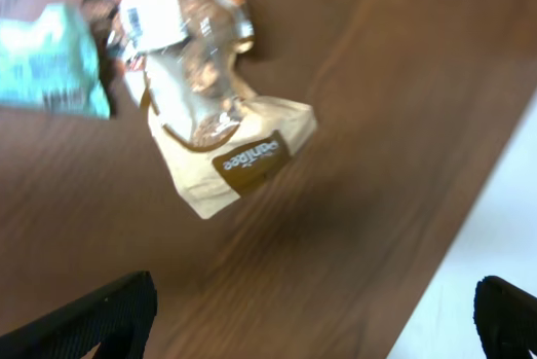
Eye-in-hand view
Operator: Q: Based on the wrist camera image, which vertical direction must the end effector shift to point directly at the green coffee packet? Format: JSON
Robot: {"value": "up"}
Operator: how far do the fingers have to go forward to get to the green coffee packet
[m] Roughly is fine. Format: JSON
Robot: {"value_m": 0.17}
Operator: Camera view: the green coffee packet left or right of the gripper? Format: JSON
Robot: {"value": "left"}
